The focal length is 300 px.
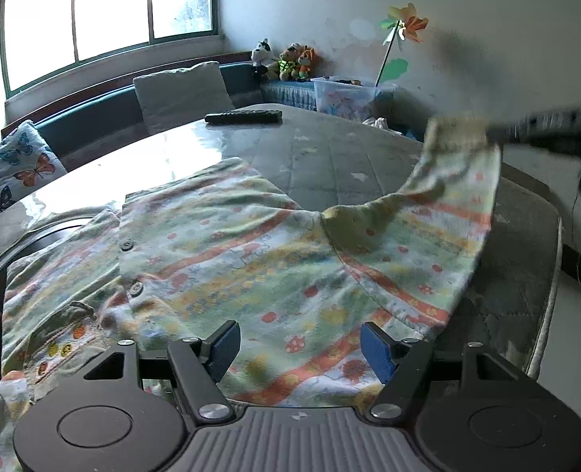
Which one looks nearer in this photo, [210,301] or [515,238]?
[210,301]

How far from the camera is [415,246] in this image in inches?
9.57

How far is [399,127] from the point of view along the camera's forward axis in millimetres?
1469

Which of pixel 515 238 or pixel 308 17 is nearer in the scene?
pixel 515 238

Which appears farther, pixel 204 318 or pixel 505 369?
pixel 204 318

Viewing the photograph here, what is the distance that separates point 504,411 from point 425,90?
1674 mm

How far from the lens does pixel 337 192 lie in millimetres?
322

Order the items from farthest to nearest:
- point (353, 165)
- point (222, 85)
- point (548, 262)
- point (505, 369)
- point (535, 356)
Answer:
1. point (222, 85)
2. point (353, 165)
3. point (548, 262)
4. point (535, 356)
5. point (505, 369)

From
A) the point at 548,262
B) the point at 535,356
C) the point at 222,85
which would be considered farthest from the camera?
the point at 222,85

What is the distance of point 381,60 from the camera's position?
1.440 metres

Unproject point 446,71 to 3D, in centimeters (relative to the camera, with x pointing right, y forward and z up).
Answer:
(78.4, 118.8, 86.6)

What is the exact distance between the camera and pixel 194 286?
0.205 meters

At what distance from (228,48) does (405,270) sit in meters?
2.920

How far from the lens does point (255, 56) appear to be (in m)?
1.957

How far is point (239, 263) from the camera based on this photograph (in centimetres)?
22.5

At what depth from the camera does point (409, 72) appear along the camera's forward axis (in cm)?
134.5

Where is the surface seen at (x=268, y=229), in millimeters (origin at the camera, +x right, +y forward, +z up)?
(-19, 255, 6)

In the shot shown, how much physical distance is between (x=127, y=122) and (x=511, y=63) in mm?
2119

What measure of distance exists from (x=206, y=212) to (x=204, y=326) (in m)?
0.140

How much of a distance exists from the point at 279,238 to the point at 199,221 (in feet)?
0.288

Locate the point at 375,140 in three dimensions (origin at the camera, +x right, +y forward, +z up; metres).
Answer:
(0.144, 0.471, 0.164)

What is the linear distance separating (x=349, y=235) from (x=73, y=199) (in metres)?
0.399

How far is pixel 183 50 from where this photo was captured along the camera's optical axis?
217.0 centimetres
